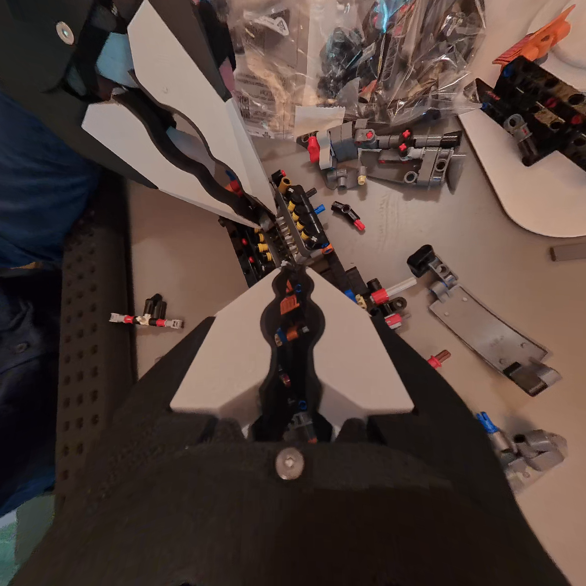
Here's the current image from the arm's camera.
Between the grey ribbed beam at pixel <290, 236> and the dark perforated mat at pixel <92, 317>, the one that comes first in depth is the grey ribbed beam.
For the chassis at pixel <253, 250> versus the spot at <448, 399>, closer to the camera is the spot at <448, 399>.
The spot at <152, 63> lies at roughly 4.2 inches from the camera.
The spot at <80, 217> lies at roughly 11.4 inches from the camera.
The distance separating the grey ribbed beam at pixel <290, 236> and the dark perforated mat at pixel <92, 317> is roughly 9.1 inches.
